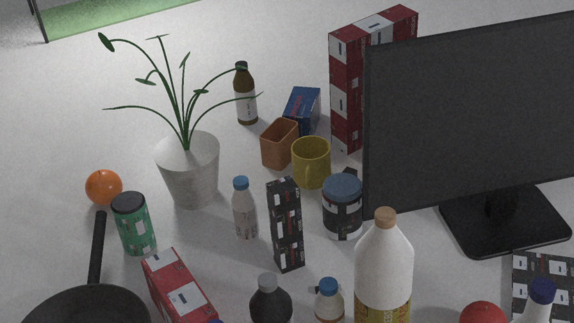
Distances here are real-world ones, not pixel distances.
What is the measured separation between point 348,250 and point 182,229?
344 millimetres

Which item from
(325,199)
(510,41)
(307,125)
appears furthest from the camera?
(307,125)

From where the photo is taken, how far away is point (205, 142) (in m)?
1.402

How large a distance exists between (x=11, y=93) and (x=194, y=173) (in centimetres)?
78.3

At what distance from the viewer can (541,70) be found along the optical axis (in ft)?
3.678

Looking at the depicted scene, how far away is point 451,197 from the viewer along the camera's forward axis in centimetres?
125.9

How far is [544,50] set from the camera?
1097 mm

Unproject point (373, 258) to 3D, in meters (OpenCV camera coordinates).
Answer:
(0.123, 0.137, 0.952)

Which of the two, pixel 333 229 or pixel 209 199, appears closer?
pixel 333 229

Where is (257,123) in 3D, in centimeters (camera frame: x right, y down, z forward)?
(-7.3, -9.4, 165.7)

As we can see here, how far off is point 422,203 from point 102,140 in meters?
0.815

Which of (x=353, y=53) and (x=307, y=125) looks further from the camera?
(x=307, y=125)

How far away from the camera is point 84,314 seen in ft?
4.014

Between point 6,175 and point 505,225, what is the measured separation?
1110 mm

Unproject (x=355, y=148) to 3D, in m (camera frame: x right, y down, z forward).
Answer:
(0.156, -0.030, 1.539)

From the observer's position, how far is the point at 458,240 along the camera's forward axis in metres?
1.300

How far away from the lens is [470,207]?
1.366 m

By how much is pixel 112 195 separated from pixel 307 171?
415 mm

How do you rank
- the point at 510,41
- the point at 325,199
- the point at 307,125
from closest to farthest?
the point at 510,41 → the point at 325,199 → the point at 307,125

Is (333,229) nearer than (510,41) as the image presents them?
No

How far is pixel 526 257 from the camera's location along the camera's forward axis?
124.6cm

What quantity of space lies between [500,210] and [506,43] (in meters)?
0.391

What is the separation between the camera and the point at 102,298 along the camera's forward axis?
1226mm
